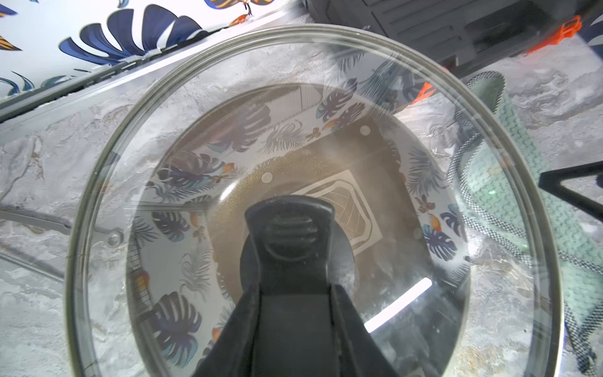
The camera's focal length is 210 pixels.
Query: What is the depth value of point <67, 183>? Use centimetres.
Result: about 30 centimetres
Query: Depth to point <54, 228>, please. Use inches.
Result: about 11 inches
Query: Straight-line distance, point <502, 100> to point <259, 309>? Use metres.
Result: about 0.41 metres
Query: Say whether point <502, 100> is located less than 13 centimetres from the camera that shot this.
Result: no
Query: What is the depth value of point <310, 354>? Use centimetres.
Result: about 7 centimetres
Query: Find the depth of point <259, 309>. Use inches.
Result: about 3 inches
